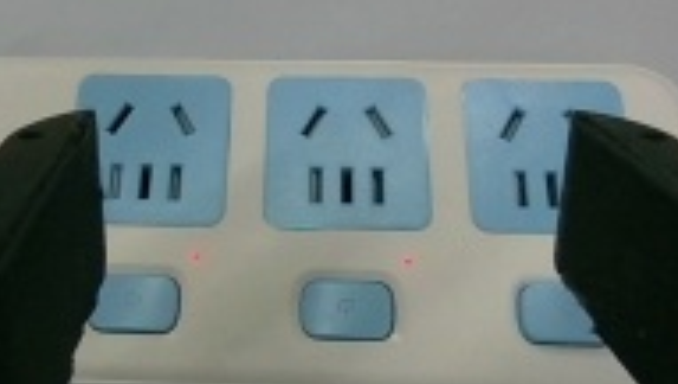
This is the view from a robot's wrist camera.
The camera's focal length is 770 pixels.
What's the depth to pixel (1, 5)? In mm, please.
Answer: 208
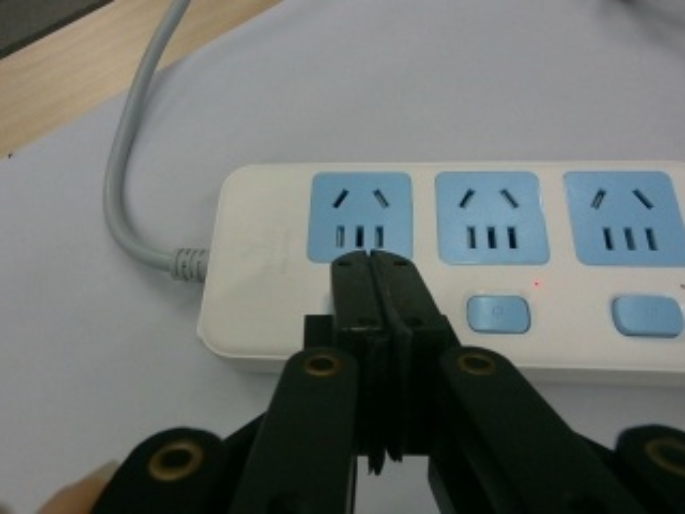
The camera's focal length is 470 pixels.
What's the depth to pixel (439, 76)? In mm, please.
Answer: 220
